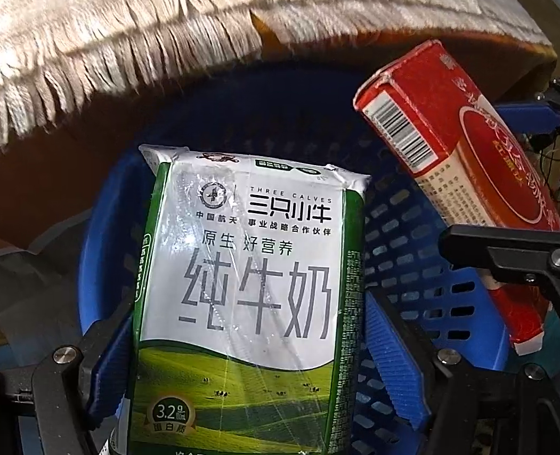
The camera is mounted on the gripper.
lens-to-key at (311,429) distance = Not in this picture.
pixel of the red box = (466,165)
